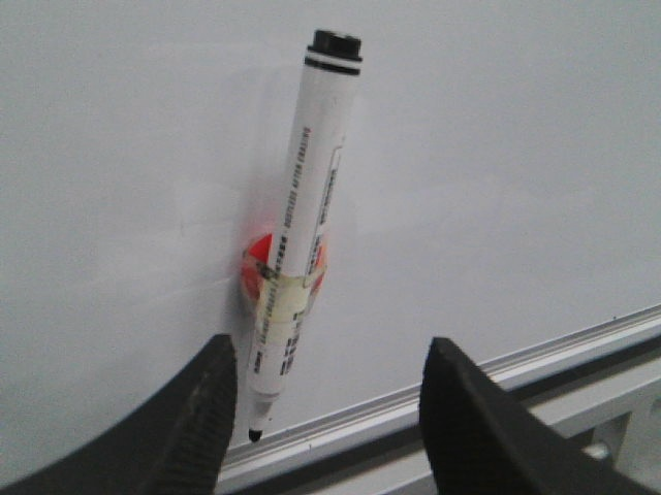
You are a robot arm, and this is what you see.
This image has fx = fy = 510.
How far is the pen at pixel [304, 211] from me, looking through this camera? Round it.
Roughly 0.15 m.

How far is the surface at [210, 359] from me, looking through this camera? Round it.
Roughly 0.10 m.

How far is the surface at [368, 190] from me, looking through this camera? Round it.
Roughly 0.18 m.

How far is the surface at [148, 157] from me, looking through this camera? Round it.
Roughly 0.15 m.

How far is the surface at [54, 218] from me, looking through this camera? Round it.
Roughly 0.15 m.

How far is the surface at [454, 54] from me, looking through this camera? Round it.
Roughly 0.17 m.

